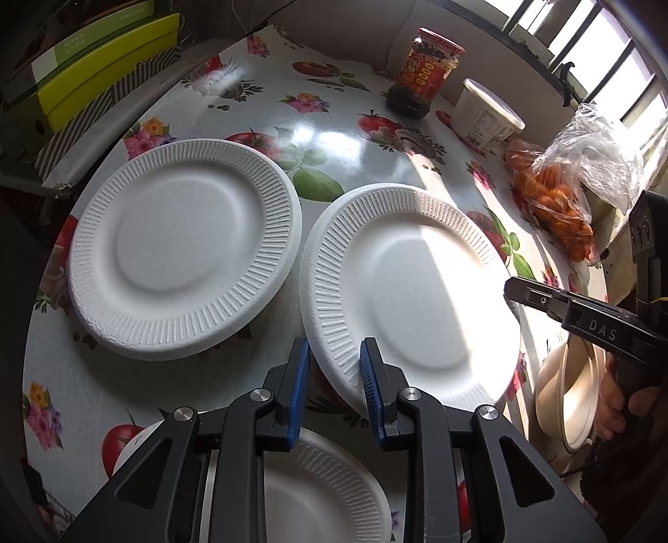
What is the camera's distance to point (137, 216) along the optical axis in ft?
0.471

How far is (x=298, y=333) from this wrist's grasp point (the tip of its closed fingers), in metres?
0.029

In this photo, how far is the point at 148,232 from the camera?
14.2 centimetres

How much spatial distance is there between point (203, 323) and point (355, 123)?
25.7 centimetres

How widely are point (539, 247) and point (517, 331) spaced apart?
0.205m

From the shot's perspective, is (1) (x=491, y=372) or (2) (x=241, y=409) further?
(1) (x=491, y=372)

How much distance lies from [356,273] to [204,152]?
158 millimetres

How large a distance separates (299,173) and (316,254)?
0.327ft

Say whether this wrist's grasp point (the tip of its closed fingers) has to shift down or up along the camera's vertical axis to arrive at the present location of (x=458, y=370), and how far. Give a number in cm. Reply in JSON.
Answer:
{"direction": "down", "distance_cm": 2.4}

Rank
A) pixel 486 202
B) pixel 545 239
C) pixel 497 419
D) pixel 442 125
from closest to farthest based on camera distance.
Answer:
pixel 497 419, pixel 486 202, pixel 545 239, pixel 442 125

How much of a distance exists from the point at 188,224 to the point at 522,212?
41.0cm

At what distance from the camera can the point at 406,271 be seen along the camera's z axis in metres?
0.166

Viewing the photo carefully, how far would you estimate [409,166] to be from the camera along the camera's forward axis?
24.3 centimetres

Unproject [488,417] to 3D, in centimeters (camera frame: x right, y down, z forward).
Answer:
(5.0, 4.4, 6.2)

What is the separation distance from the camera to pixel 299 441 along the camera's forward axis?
0.115 meters

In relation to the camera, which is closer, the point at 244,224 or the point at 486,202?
the point at 244,224

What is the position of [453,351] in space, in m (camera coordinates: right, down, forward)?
(0.080, 0.047, 0.151)

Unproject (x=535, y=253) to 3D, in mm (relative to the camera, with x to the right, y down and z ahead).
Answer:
(270, -35, 261)

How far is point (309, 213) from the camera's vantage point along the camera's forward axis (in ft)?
0.611

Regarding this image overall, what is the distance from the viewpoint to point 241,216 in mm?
165

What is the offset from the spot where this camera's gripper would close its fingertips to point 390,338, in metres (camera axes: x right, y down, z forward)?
(0.034, -0.001, 0.013)

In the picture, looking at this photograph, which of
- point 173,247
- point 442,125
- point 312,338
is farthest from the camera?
point 442,125

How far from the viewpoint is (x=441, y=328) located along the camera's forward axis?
15.6cm

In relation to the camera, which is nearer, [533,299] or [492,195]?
[533,299]

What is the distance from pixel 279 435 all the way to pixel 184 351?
74 mm

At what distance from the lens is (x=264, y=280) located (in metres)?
0.139

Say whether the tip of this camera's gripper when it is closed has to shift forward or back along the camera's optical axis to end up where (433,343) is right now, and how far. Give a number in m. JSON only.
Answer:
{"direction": "forward", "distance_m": 0.019}
